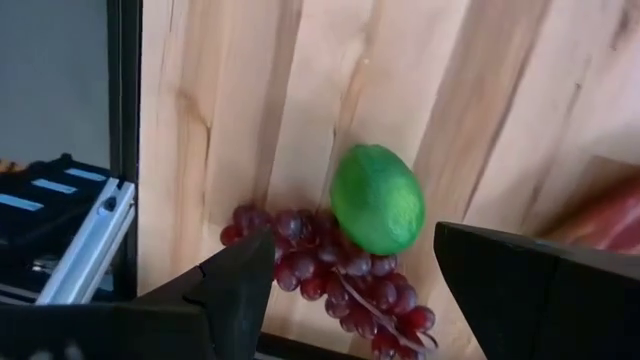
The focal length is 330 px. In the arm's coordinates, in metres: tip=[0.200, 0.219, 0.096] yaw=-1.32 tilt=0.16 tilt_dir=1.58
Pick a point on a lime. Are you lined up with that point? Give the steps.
Lime: at (379, 198)
Where the gripper would land: (366, 179)
Error right in the picture ~ 0.007 m
Error up in the picture ~ -0.010 m
Picture right, in the arm's axes = (cos(yaw), sin(yaw)) = (cos(-1.32), sin(-1.32)) = (0.248, -0.969)
Picture up, in the arm's axes = (-sin(yaw), cos(yaw)) = (0.969, 0.248)
Move = error right * picture right + error up * picture up = 0.007 * (0.248, -0.969) + (-0.010) * (0.969, 0.248) = (-0.008, -0.009) m
New position = tip + move = (0.200, 0.219) + (-0.008, -0.009) = (0.192, 0.210) m
Length of the move = sqrt((-0.008)**2 + (-0.009)**2) = 0.012 m
Lined up (within 0.02 m)? 0.012 < 0.02, so yes
